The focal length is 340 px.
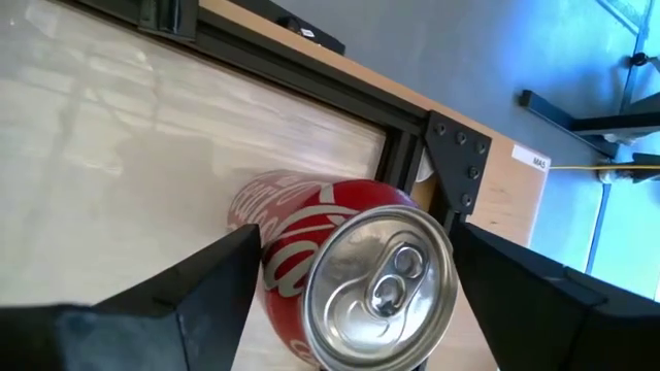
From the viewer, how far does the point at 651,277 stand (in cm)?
170.8

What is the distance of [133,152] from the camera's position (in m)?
0.170

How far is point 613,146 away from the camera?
142.6 cm

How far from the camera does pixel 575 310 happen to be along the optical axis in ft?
0.202

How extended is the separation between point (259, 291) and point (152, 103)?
11.9cm

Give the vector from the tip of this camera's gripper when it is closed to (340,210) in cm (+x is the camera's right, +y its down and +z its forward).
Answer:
(-0.7, -1.1, -1.1)

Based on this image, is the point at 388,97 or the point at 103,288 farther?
the point at 388,97

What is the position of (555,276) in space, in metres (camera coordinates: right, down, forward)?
(0.048, 0.019, 0.070)

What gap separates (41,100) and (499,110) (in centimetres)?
128.6

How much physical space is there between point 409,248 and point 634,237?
83.68 inches

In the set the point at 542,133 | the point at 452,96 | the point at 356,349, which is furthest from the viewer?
the point at 542,133

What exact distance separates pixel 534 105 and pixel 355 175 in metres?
1.280

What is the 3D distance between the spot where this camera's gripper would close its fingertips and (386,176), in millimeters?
124

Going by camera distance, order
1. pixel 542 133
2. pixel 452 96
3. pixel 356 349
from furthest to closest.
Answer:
1. pixel 542 133
2. pixel 452 96
3. pixel 356 349

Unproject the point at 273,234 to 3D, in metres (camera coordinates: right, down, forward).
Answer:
(-0.017, 0.016, 0.106)

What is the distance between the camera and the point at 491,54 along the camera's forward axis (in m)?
1.145

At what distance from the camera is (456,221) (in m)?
0.249

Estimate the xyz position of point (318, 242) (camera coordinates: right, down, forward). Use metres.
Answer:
(-0.003, 0.016, 0.093)

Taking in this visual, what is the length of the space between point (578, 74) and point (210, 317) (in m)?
1.685

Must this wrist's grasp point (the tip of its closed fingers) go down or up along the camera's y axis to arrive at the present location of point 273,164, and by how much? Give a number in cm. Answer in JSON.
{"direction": "up", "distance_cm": 3.1}

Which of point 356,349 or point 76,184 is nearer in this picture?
point 356,349

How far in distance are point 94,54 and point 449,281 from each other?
0.185 metres

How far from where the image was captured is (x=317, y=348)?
0.296ft

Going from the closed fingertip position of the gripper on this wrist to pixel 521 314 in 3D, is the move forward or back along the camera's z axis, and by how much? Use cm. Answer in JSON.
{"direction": "back", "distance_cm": 3.3}

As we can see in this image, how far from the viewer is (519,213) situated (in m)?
0.278

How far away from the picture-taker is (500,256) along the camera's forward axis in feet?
0.273
